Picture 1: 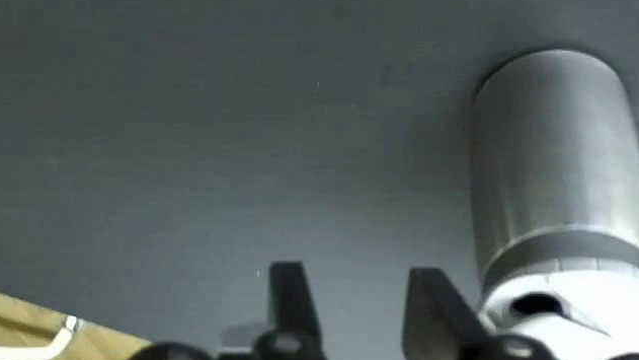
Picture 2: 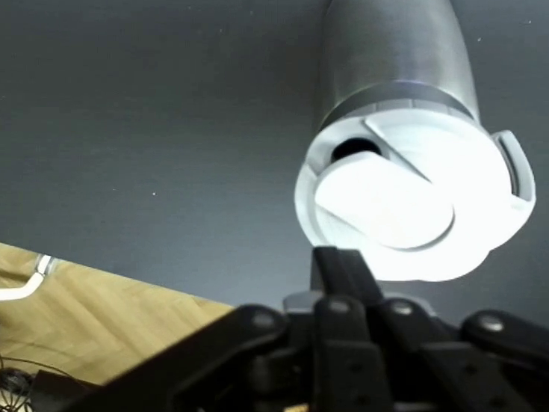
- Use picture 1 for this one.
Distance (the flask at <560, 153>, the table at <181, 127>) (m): 0.30
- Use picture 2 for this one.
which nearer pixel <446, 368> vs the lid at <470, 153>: pixel <446, 368>
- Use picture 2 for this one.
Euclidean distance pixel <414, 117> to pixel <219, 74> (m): 0.29
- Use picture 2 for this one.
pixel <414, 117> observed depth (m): 0.22
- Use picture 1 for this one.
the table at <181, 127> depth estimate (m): 0.59
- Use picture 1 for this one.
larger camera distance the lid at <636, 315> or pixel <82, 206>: pixel <82, 206>
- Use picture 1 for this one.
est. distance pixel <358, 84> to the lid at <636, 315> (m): 0.28
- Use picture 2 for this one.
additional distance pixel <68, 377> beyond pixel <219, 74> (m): 1.62
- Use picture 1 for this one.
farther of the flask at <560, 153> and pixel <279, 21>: pixel <279, 21>
